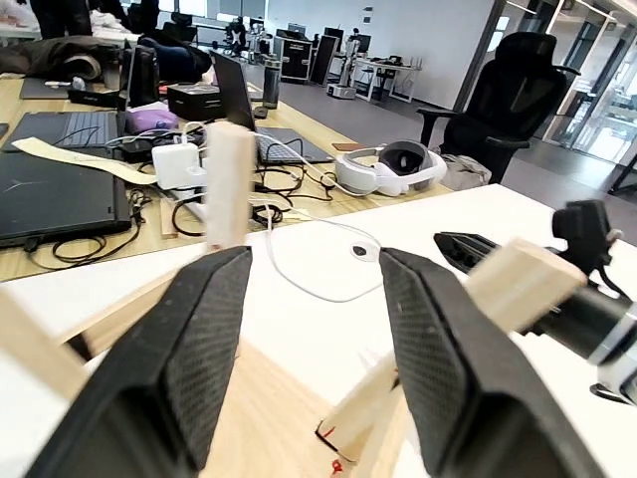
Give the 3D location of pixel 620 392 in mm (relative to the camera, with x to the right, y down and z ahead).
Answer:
(233, 112, 229)

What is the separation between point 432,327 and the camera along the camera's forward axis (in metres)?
0.061

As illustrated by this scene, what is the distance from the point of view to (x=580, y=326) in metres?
0.240

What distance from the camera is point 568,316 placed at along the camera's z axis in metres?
0.244

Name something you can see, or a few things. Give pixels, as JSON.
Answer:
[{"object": "upright leg", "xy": [230, 183]}]

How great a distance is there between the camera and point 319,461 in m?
0.242

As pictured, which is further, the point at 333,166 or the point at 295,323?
the point at 333,166

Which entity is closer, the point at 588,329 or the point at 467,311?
the point at 467,311

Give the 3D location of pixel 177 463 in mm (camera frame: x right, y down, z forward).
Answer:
(-27, 43, 60)

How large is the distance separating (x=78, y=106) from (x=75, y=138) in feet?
1.009

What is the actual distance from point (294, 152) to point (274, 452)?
0.733 meters

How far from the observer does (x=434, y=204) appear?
72.9 cm

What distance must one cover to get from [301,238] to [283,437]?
0.325 meters

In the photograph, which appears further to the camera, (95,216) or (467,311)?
(95,216)

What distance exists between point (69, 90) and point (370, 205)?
964mm

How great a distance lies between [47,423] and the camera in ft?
0.824

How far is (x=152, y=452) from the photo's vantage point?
5.5 centimetres

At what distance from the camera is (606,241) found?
0.254 meters
